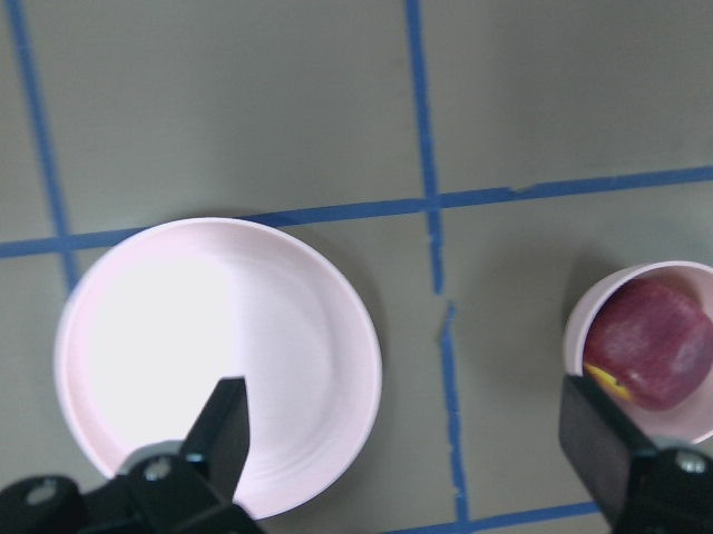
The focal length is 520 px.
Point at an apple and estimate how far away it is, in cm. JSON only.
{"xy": [650, 336], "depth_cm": 31.8}
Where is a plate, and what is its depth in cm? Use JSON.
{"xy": [194, 303], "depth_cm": 34.3}
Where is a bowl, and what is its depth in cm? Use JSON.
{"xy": [686, 422], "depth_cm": 34.4}
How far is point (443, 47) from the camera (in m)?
0.337
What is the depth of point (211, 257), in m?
0.337
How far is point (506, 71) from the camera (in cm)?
34.2
